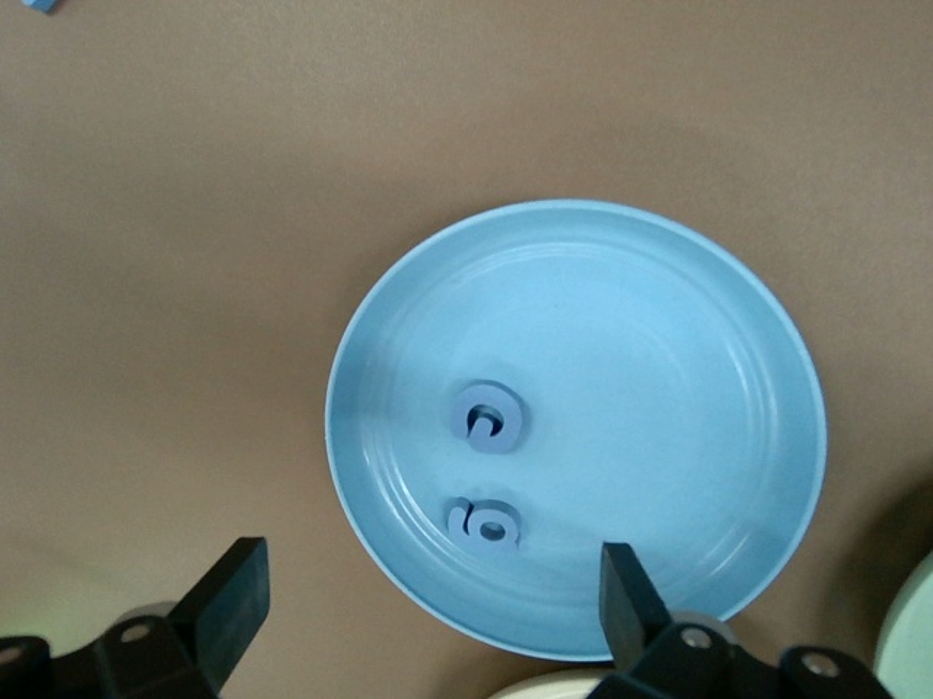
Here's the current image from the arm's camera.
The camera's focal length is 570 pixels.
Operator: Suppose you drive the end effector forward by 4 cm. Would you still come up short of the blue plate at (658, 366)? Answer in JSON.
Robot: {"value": true}
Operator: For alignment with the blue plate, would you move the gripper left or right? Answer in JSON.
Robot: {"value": "right"}
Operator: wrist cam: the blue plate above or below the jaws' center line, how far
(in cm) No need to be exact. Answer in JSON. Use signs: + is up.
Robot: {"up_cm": 5}
